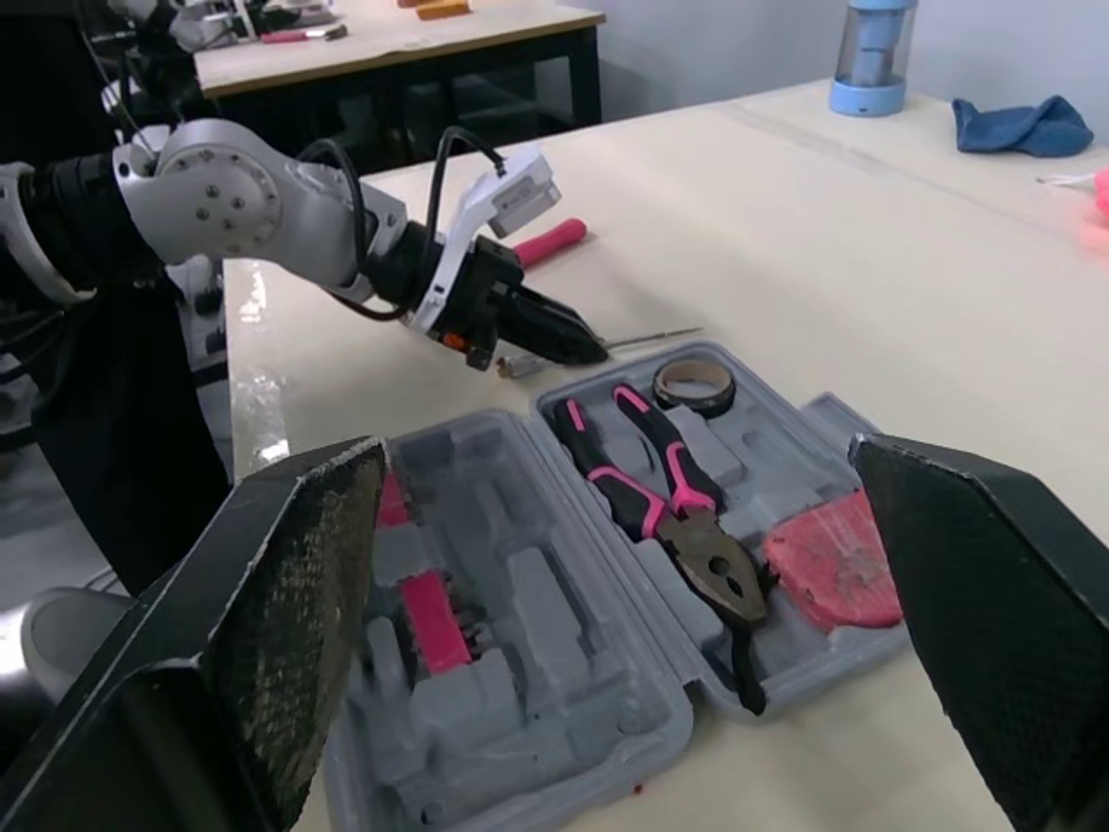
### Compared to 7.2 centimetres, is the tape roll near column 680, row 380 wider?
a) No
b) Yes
a

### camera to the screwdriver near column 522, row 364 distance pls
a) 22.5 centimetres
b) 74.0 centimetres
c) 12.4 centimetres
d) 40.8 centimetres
d

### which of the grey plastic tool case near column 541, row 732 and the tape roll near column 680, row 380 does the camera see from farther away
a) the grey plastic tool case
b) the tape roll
b

